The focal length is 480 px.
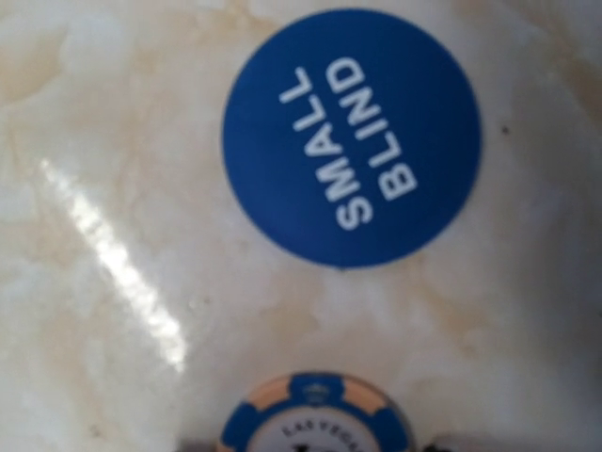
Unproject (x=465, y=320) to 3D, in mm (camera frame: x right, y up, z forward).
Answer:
(34, -19, 92)

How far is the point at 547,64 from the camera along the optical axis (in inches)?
3.44

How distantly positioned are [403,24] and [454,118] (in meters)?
0.020

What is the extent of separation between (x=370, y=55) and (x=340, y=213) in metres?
0.030

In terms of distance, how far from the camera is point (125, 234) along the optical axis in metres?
0.094

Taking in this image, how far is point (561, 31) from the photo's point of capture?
8.7 centimetres

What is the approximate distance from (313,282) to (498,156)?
1.72 inches

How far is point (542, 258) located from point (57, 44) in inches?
4.31

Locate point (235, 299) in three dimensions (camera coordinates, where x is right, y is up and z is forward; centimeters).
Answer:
(-1.2, -1.4, 9.3)

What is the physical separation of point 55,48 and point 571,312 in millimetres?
121

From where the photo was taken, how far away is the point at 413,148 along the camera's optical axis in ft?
0.285

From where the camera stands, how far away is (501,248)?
9.0cm

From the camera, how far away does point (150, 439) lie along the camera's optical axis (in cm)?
9.6

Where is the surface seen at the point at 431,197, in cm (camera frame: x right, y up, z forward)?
(2.5, 0.5, 8.7)

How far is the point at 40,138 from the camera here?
3.66 inches

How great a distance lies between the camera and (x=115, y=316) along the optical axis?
95 millimetres

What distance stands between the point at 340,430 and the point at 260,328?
26 mm

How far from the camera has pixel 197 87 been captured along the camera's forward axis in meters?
0.091
